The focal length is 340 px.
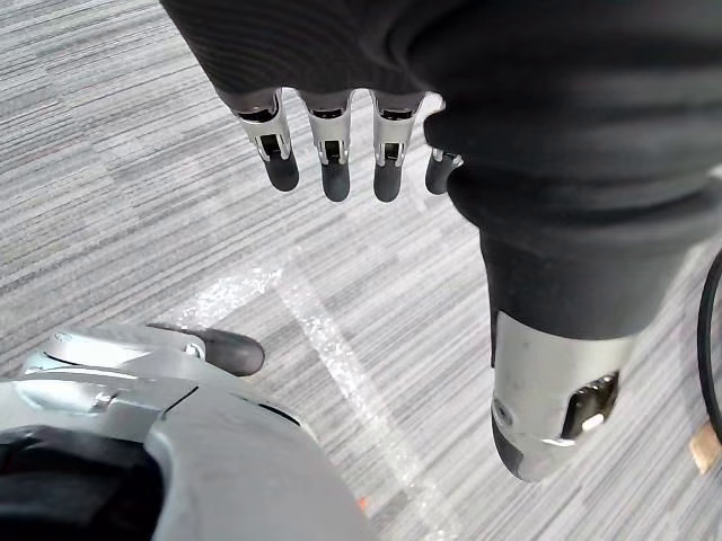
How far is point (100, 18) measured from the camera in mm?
493

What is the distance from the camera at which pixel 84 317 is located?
467 millimetres

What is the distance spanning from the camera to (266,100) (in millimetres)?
114

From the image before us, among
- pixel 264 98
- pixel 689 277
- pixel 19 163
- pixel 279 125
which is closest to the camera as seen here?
pixel 264 98

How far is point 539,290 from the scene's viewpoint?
0.211 feet

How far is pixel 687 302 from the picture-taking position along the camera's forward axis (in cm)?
86.7

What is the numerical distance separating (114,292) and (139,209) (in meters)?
0.123

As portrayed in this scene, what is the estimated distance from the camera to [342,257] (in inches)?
22.97

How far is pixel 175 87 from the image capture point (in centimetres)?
51.8

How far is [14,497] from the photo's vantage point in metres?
0.097

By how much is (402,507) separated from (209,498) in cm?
61.8

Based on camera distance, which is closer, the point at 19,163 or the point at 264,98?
the point at 264,98

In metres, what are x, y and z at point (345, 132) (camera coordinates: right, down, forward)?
(-0.012, -0.070, 0.160)

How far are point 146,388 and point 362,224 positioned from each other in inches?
19.07

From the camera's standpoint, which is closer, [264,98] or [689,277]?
[264,98]

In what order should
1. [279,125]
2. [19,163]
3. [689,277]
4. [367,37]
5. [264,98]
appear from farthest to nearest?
[689,277] → [19,163] → [279,125] → [264,98] → [367,37]

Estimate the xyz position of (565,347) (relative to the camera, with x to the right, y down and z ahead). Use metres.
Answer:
(0.039, 0.013, 0.068)

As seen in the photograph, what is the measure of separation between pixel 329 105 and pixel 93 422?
0.151 m

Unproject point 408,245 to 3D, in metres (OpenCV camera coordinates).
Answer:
(0.071, -0.066, 0.626)

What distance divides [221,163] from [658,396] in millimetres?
1067

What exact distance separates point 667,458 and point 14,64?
4.770 ft

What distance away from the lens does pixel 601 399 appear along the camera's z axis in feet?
0.240

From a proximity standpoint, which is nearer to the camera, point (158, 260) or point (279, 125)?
point (279, 125)
